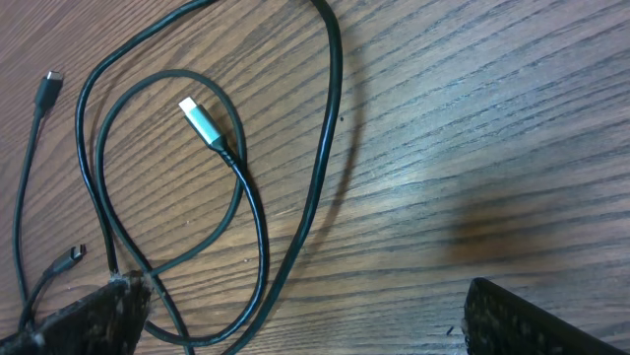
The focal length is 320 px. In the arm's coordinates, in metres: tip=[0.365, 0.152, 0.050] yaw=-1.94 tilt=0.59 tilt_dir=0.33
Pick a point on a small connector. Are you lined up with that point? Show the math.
Small connector: at (51, 83)
Spot straight below the gripper: (362, 252)
Offset right in the picture ≈ -0.246 m
Offset up in the picture ≈ 0.105 m
Picture right, in the arm's axes = (cos(yaw), sin(yaw)) = (cos(-1.94), sin(-1.94)) = (-0.361, -0.933)
Picture up, in the arm's axes = (-sin(yaw), cos(yaw)) = (0.933, -0.361)
Move = offset right * picture right + offset up * picture up = -0.246 * (-0.361, -0.933) + 0.105 * (0.933, -0.361) = (0.187, 0.192) m
Goal = tip + move = (0.365, 0.152) + (0.187, 0.192) = (0.552, 0.344) m
Length of the move = sqrt(0.187^2 + 0.192^2) = 0.268 m
Lined up (within 0.02 m)? 0.268 >= 0.02, so no
